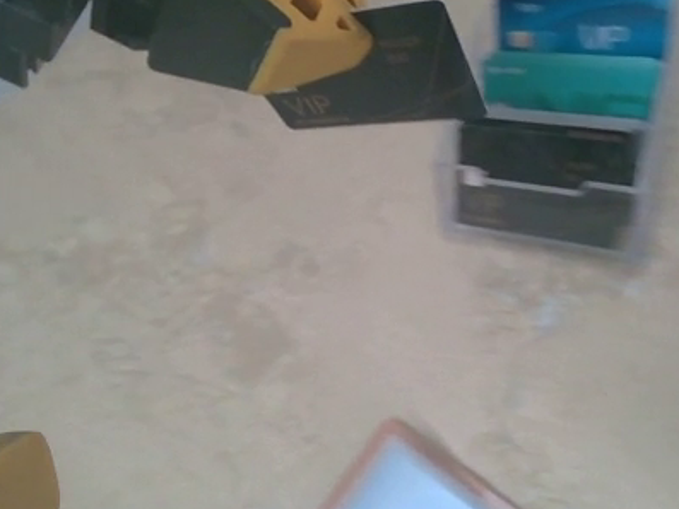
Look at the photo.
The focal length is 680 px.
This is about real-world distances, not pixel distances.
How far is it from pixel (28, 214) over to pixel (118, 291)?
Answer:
13.6 cm
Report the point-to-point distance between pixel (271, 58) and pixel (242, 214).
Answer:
24.6 cm
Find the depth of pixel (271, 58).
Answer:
20.2 cm
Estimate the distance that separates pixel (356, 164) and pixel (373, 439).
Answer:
17.5 cm
